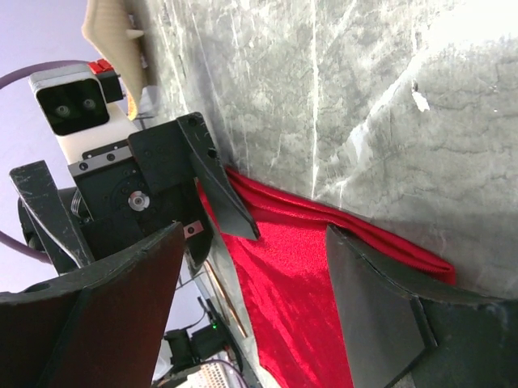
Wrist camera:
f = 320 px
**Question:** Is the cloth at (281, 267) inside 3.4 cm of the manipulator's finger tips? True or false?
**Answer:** False.

